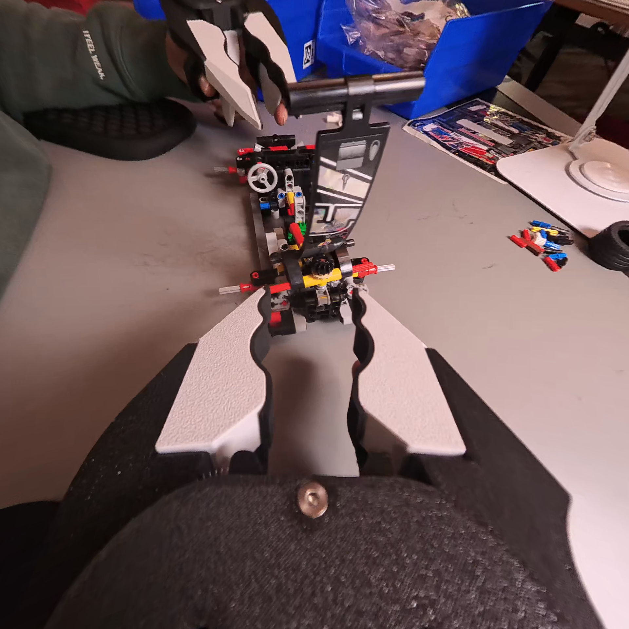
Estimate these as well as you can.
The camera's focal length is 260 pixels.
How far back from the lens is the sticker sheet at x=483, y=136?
37 centimetres
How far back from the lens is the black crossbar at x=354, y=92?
7 centimetres
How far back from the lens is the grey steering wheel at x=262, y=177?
21 centimetres
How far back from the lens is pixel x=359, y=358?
11 centimetres
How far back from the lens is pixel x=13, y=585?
10 centimetres
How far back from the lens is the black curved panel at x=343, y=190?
10 centimetres
